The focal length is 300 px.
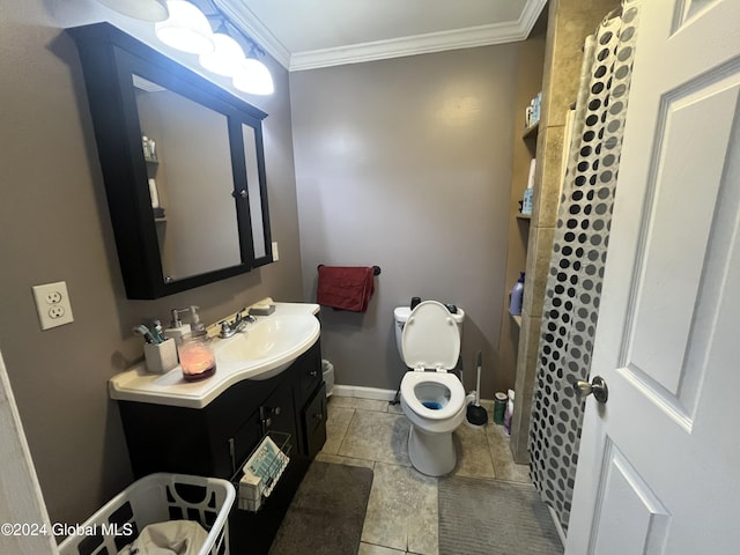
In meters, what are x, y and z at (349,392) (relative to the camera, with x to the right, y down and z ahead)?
(-0.16, 0.92, 2.39)

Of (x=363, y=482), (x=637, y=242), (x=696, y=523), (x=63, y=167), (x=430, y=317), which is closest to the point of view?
(x=696, y=523)

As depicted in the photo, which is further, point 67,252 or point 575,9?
point 575,9

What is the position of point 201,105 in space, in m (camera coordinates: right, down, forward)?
(-0.71, -0.72, 1.26)

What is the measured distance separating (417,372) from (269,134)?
1735mm

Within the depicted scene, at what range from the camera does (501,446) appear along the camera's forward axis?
1862mm

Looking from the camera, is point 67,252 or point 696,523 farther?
point 67,252

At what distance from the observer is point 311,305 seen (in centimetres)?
175

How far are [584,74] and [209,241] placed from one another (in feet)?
5.51

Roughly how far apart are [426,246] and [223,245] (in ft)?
4.09

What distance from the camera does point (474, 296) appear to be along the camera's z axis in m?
2.05

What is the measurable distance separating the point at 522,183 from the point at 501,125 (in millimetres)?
371

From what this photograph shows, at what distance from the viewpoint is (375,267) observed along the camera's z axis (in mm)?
2133

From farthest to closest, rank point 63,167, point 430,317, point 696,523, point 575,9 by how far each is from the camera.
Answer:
point 430,317 > point 575,9 > point 63,167 > point 696,523

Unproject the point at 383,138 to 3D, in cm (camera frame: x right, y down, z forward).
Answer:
(9, -91, 197)

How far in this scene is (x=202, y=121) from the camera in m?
1.29

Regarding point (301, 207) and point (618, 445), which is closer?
point (618, 445)

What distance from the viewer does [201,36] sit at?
1.08 metres

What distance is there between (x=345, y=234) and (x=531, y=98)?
4.59ft

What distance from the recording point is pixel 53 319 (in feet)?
2.66

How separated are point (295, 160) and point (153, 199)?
123 cm

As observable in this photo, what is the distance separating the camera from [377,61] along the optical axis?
6.20ft

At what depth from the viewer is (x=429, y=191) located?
1979mm
